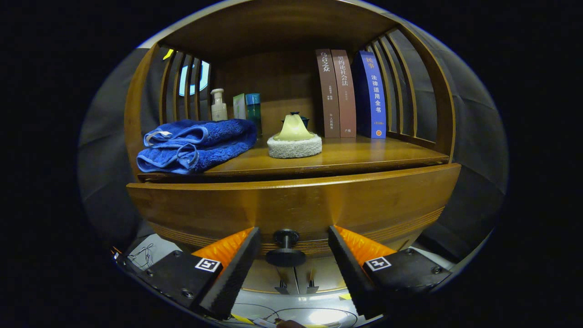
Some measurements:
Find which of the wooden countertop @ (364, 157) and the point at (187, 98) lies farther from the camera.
the point at (187, 98)

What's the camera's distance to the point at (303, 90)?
42.2 centimetres

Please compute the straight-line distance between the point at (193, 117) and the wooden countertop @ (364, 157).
43.8 centimetres

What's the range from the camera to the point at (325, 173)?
14.7 centimetres

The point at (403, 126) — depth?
26.7 centimetres

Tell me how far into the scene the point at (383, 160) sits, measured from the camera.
14.8 centimetres

